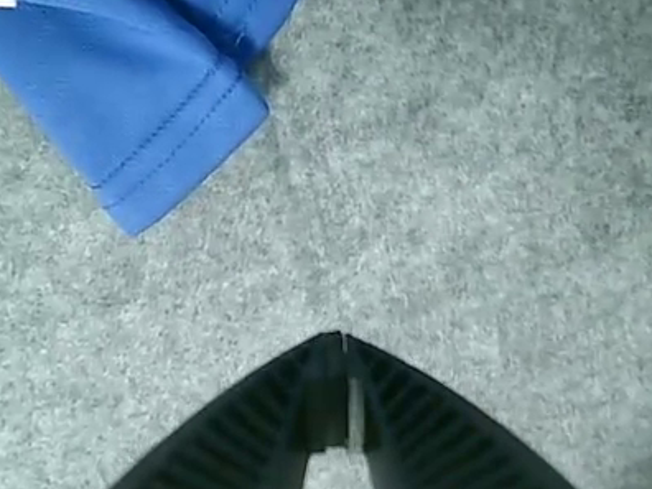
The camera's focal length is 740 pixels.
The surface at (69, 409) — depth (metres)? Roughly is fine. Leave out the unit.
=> 0.25
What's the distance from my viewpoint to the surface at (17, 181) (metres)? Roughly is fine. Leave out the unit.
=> 0.23
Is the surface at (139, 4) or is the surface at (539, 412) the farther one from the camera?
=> surface at (539, 412)
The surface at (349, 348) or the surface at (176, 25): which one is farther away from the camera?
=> surface at (176, 25)
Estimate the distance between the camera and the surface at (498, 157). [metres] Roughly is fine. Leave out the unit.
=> 0.21
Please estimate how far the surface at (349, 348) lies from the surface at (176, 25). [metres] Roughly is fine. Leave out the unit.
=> 0.10
